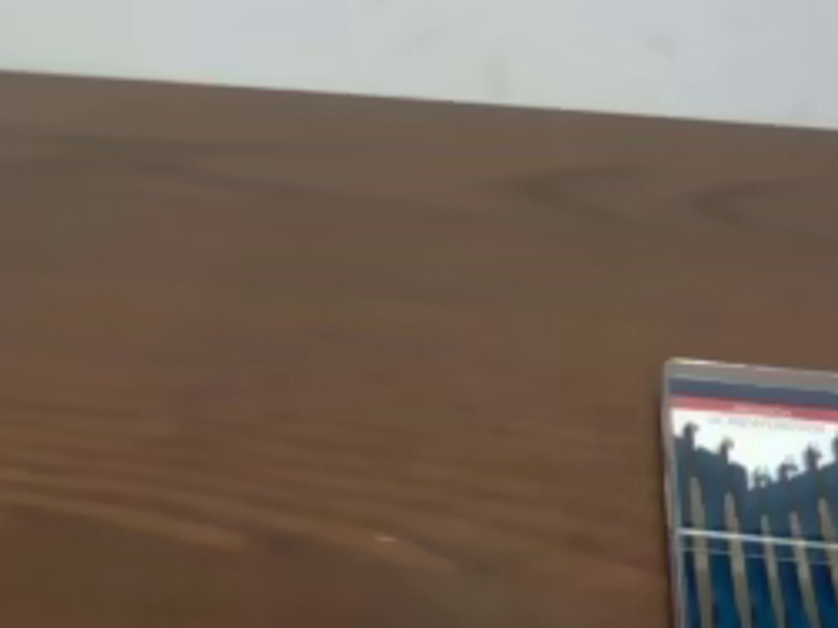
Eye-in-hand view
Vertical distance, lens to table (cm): 24.5
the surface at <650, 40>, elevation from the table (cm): 4.7
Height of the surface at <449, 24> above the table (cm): 4.9
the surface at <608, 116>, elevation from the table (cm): 0.0
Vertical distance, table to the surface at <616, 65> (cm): 3.1
